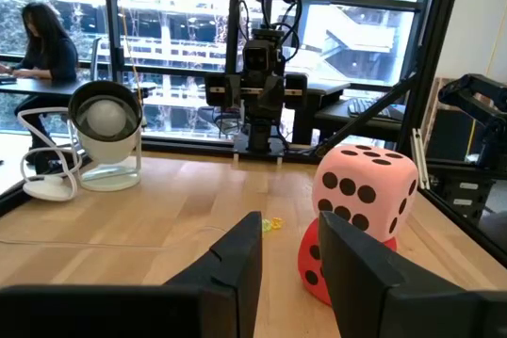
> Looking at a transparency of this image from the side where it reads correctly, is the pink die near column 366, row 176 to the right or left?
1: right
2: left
1
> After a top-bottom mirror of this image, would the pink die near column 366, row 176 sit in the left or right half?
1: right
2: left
1
